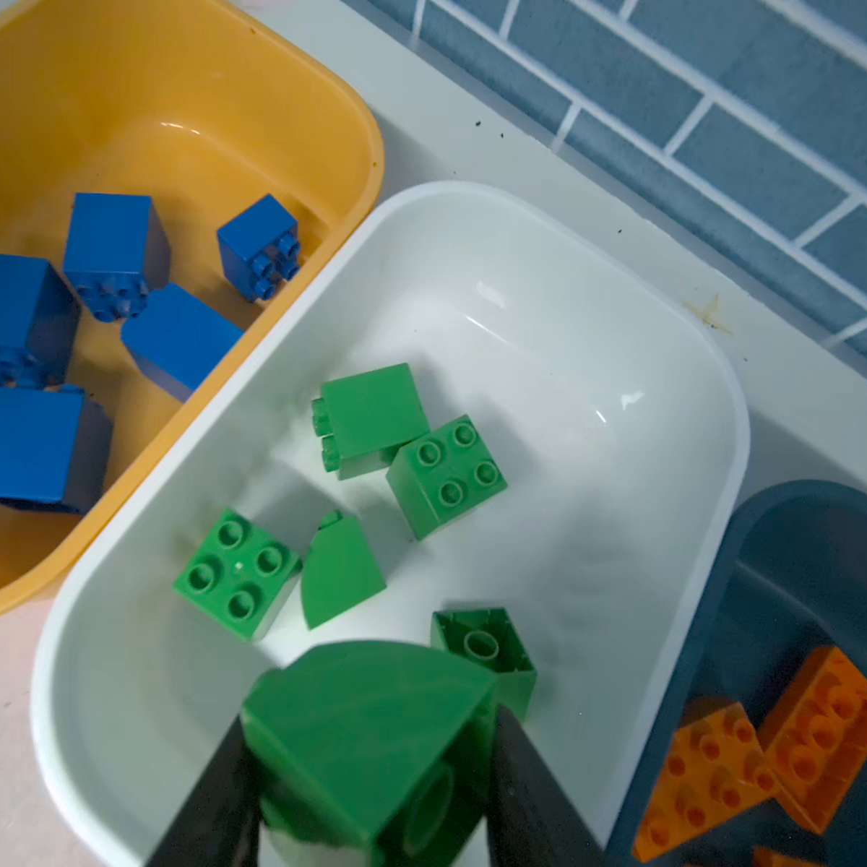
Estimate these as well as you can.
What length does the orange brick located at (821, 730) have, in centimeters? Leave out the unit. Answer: 6.7
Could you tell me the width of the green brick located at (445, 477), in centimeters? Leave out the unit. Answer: 4.2
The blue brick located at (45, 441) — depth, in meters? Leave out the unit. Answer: 0.180
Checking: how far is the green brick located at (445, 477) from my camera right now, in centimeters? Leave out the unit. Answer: 18.8
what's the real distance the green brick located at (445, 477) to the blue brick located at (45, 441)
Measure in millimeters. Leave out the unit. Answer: 149
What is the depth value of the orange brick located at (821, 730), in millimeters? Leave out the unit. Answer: 209
